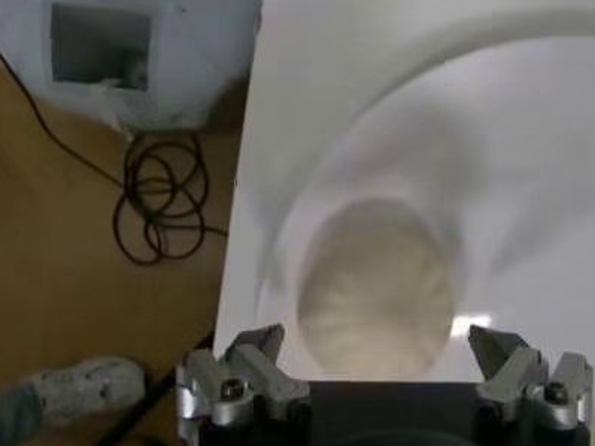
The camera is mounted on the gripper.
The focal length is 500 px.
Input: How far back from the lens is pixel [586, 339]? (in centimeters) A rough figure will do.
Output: roughly 25 centimeters
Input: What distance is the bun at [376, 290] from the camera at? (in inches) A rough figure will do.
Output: roughly 9 inches
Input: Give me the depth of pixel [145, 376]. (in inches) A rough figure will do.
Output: roughly 45 inches
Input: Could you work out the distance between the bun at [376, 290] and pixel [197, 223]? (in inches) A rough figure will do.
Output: roughly 36 inches
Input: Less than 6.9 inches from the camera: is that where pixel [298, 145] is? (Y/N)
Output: N
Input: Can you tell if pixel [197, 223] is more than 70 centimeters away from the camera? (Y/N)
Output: Y
